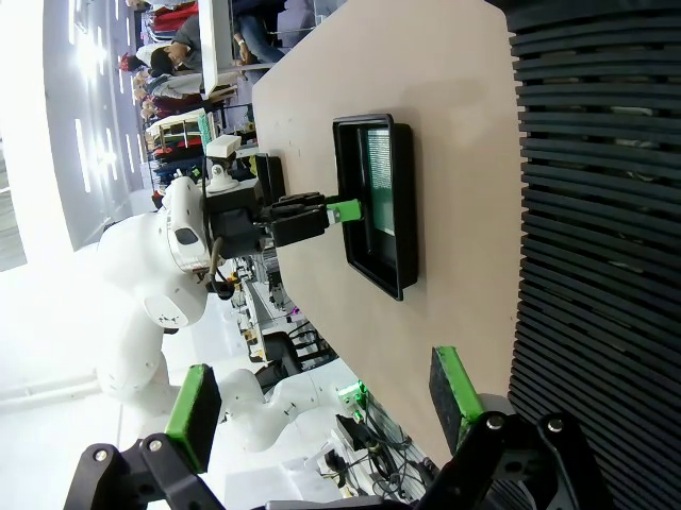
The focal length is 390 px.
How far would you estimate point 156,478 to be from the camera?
78 millimetres

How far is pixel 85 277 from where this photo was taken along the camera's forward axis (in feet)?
12.503

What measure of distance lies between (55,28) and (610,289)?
5.769 meters

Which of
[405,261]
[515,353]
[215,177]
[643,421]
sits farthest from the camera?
[215,177]

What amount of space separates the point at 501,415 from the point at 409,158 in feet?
0.988

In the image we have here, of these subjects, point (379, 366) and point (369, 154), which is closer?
point (369, 154)

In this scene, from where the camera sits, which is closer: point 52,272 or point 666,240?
point 666,240

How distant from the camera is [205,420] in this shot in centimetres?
11.4

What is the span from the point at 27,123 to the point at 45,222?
1.174m

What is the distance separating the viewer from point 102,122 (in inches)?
217.42

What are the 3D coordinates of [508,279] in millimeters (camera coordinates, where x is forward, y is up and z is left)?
(279, -13, -128)

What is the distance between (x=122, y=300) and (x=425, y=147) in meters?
0.409

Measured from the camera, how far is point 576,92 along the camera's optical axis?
16.2cm

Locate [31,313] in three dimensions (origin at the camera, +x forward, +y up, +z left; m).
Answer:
(3.522, -0.614, 3.768)

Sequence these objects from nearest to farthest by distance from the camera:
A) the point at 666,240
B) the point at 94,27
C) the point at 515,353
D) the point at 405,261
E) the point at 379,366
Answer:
1. the point at 666,240
2. the point at 515,353
3. the point at 405,261
4. the point at 379,366
5. the point at 94,27

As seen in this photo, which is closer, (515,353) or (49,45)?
(515,353)

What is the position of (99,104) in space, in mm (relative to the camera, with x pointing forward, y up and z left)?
(5391, 2794, 4285)

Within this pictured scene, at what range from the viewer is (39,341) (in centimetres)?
362.4

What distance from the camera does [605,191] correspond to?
0.164m

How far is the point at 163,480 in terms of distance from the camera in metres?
0.077

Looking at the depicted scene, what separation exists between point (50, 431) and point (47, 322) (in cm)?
133.4

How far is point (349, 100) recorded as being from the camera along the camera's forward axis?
17.71 inches

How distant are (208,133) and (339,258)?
6.554 ft
